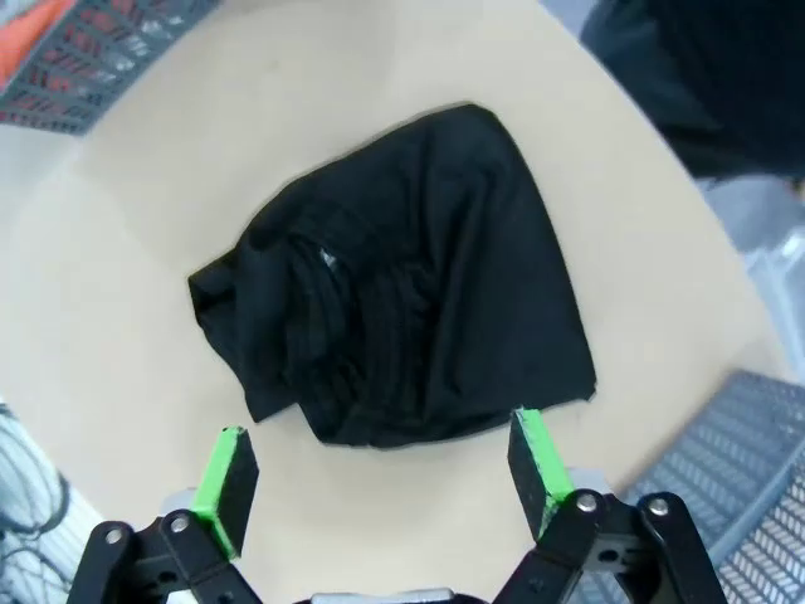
<question>I'm about to grab the black cloth @ column 393, row 298. How wide is it?</question>
<answer>Side to side, the width of the black cloth @ column 393, row 298 is about 9.6 inches.</answer>
<question>What's the distance from my viewpoint to the black cloth @ column 393, row 298?</question>
<answer>Relative to the camera, the black cloth @ column 393, row 298 sits at a depth of 11.0 inches.</answer>
